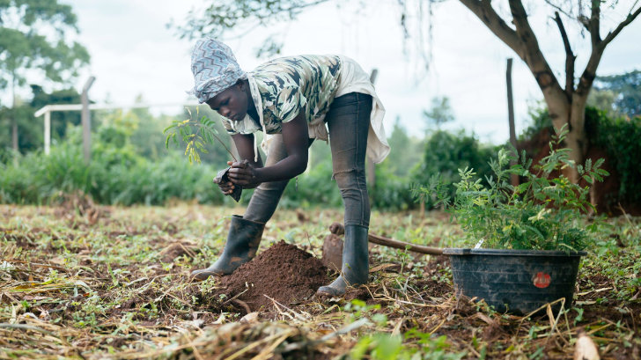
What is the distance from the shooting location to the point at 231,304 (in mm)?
2107

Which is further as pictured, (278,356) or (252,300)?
(252,300)

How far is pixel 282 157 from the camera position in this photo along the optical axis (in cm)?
253

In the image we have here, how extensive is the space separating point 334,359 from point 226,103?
1.23 meters

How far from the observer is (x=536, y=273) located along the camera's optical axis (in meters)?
1.64

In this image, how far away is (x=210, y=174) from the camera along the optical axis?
26.5 feet

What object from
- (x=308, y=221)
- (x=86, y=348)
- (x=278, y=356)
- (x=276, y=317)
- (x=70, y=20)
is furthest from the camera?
(x=70, y=20)

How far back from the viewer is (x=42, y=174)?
7.01 metres

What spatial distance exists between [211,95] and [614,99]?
474cm

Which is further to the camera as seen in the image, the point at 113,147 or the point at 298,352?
the point at 113,147

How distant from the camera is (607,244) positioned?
1852 millimetres

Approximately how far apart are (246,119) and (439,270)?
1318 mm

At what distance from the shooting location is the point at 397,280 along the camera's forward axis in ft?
7.48

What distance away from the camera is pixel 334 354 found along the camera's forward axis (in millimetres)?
1271

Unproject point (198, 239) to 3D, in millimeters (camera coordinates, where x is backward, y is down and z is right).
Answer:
(-3605, 441, -897)

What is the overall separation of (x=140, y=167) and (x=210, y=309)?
256 inches

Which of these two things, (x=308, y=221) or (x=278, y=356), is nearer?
(x=278, y=356)

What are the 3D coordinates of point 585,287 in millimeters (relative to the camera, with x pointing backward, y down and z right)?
(-2154, 472, 1167)

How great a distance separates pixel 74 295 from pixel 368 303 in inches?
49.3

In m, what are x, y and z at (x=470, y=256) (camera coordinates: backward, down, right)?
(-1.73, 0.27, 0.53)

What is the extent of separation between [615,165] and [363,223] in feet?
13.2

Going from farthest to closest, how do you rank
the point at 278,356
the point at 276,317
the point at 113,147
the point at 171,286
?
1. the point at 113,147
2. the point at 171,286
3. the point at 276,317
4. the point at 278,356

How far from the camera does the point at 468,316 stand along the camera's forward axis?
5.51 ft
